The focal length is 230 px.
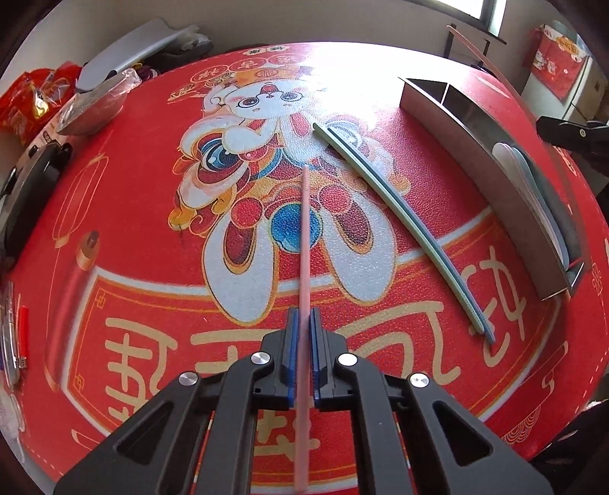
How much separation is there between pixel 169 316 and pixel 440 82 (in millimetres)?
384

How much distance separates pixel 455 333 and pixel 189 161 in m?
0.259

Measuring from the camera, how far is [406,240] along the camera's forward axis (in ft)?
0.494

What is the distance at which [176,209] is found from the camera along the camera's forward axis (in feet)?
0.555

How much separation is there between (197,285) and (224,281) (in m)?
0.019

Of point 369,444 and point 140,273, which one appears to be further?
point 140,273

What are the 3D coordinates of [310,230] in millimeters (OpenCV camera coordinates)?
(5, -15, 155)

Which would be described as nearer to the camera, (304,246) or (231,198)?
(304,246)

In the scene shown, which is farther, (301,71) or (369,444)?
(301,71)

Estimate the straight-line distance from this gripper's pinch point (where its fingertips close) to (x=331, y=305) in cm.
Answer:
1.8

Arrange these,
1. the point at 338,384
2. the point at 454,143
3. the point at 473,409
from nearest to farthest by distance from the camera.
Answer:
the point at 338,384
the point at 473,409
the point at 454,143

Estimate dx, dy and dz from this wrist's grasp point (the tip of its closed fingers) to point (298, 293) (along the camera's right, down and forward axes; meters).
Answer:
(-0.002, -0.011, 0.007)

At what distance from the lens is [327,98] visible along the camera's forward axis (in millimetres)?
235

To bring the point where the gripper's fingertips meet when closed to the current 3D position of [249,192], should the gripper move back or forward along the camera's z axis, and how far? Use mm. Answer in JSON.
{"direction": "forward", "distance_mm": 42}

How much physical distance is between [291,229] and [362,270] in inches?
2.13

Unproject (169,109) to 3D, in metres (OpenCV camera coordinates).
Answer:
(-0.194, -0.209, 0.254)

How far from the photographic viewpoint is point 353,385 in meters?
0.068

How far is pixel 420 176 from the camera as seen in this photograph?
0.177 m

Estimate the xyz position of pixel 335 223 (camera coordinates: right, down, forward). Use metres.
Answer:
(0.023, -0.020, 0.158)

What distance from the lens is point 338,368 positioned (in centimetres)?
7.5

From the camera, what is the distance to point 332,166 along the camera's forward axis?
18.2cm

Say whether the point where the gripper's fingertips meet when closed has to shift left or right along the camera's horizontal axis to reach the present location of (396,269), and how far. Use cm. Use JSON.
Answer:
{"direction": "right", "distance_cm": 6.0}

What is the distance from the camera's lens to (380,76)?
0.276m

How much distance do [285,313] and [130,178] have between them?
0.219m

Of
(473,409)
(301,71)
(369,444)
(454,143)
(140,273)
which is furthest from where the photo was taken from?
(301,71)

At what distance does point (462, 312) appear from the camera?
126mm

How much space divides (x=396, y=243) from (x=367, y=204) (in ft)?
0.120
